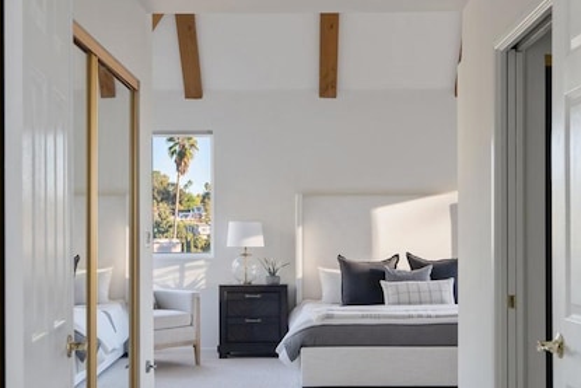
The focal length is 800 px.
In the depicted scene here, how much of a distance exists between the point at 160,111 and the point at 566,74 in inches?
241

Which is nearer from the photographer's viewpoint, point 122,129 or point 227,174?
point 122,129

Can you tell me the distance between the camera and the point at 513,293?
3469 mm

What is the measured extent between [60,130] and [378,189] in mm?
6080

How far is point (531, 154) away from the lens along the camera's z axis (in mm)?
3542

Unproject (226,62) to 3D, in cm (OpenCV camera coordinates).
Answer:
(-63, -129, 786)

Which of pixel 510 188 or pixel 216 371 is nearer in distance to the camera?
pixel 510 188

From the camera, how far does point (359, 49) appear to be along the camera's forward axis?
7.75m

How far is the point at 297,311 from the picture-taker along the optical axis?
733 centimetres

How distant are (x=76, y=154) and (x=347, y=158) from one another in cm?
515

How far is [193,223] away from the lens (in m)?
8.10

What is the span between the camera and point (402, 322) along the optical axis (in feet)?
19.7

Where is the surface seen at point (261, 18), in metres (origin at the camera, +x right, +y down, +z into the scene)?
(-0.28, -1.64, 7.53)

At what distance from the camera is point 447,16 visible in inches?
297

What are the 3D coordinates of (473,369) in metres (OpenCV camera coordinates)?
(0.91, 0.87, 3.94)

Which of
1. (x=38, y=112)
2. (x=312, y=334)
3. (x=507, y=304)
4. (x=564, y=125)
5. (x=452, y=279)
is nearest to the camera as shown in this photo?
(x=38, y=112)

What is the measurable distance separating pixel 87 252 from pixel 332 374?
124 inches

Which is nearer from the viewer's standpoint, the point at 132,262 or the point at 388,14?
the point at 132,262

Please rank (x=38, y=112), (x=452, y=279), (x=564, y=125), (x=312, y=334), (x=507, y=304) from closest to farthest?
(x=38, y=112) → (x=564, y=125) → (x=507, y=304) → (x=312, y=334) → (x=452, y=279)

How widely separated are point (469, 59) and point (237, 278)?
4.29 meters

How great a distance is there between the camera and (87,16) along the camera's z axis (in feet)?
10.4

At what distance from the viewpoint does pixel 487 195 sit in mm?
3632

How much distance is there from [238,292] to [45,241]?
5555mm
